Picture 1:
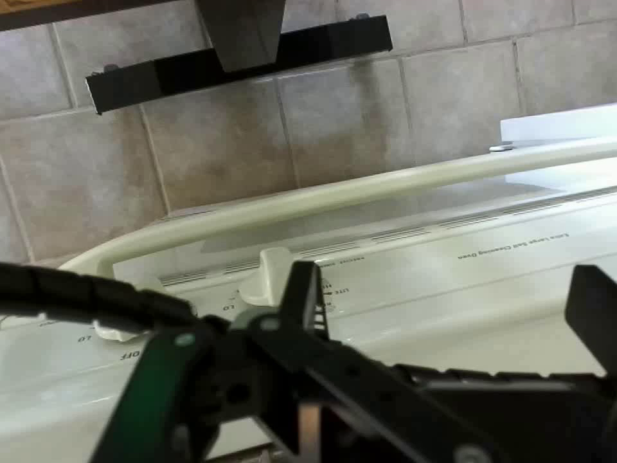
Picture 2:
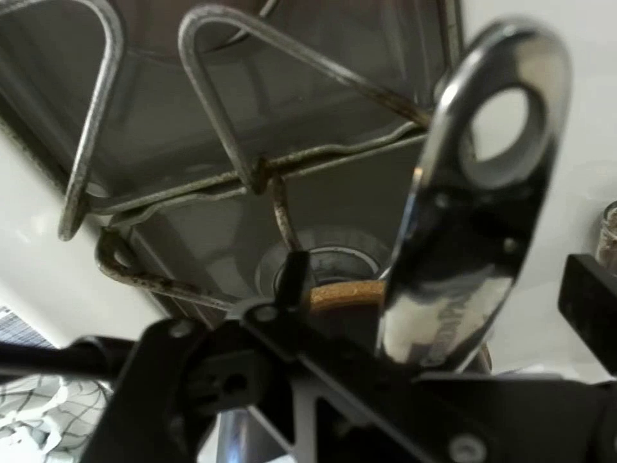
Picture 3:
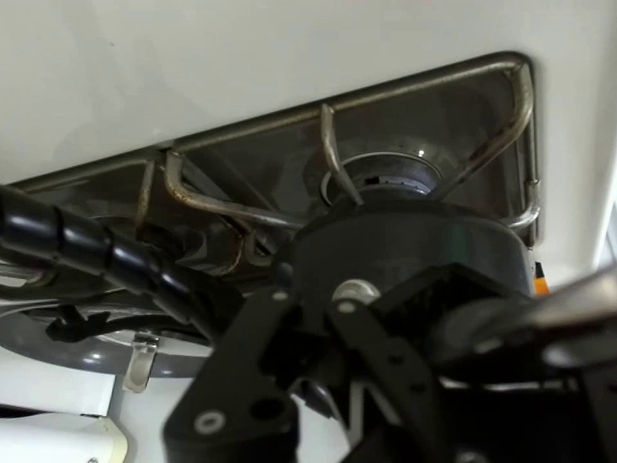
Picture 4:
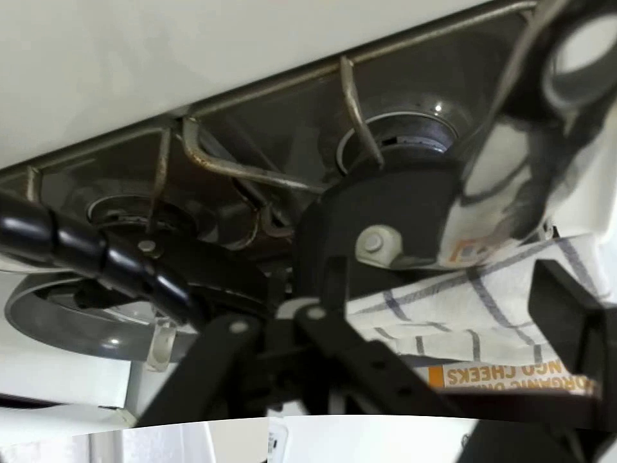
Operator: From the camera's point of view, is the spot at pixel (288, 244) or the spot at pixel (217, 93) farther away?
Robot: the spot at pixel (288, 244)
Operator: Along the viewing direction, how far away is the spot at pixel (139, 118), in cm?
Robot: 29 cm
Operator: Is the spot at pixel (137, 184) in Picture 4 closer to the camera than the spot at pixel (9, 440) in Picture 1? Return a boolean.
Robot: false
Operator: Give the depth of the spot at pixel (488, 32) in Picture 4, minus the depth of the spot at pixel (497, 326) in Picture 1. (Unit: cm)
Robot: -4 cm
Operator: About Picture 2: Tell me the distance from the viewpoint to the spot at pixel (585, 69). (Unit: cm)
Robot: 23 cm
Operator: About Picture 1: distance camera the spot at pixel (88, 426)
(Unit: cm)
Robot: 26 cm
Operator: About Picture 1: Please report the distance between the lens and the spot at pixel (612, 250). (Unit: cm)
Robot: 31 cm
